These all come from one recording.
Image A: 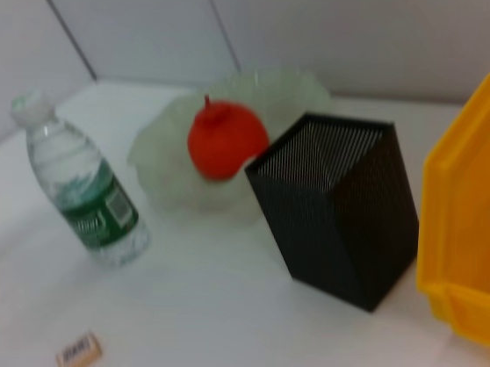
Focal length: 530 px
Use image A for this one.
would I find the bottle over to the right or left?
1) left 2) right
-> 1
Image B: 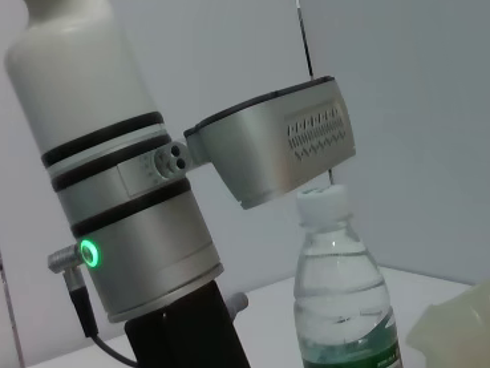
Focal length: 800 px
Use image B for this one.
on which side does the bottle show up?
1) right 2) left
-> 1
